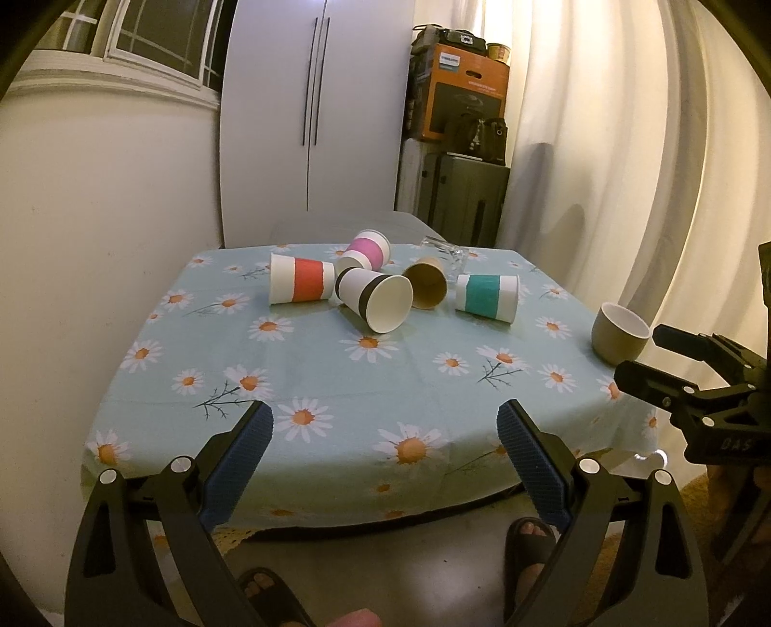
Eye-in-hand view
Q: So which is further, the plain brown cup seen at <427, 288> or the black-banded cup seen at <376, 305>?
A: The plain brown cup.
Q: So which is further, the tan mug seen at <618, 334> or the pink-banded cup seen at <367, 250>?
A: The pink-banded cup.
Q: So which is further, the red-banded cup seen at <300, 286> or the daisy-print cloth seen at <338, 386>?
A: The red-banded cup.
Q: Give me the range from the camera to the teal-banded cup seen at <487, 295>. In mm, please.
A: 400mm.
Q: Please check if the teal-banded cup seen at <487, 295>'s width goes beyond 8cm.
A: No.
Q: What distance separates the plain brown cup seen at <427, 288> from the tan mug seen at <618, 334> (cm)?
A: 30cm.
